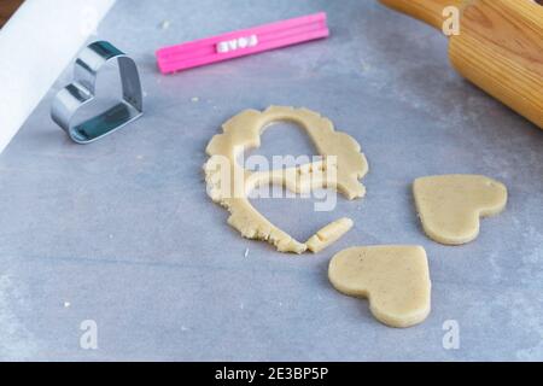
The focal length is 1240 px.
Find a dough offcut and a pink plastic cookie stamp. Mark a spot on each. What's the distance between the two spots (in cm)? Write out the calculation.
Dough offcut: pixel (292, 179), depth ≈ 74.4 cm
Pink plastic cookie stamp: pixel (243, 42), depth ≈ 84.7 cm
Difference in the image plane ≈ 10.0 cm
Depth difference = 84.7 - 74.4 = 10.3 cm
Distance = sqrt(difference in the image plane^2 + depth difference^2) = sqrt(10.0^2 + 10.3^2) = 14.4 cm
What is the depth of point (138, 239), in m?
0.714
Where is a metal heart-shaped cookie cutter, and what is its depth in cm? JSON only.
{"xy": [88, 94], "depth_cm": 77.6}
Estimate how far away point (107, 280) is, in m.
0.691
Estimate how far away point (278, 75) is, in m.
0.838
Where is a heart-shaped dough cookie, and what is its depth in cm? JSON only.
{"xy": [386, 281], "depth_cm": 67.5}
